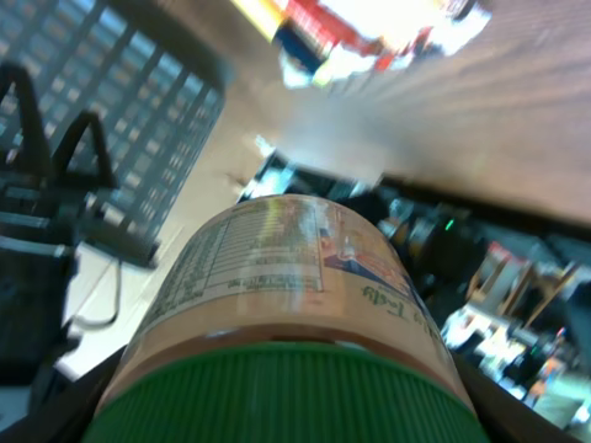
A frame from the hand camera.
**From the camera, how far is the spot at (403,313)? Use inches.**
2.8 inches

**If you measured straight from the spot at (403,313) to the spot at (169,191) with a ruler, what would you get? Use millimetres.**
456 millimetres

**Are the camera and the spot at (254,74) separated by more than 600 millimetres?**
no

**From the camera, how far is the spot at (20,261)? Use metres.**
0.286 metres

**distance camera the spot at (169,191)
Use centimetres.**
48.9 centimetres

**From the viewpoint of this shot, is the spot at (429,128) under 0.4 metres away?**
yes

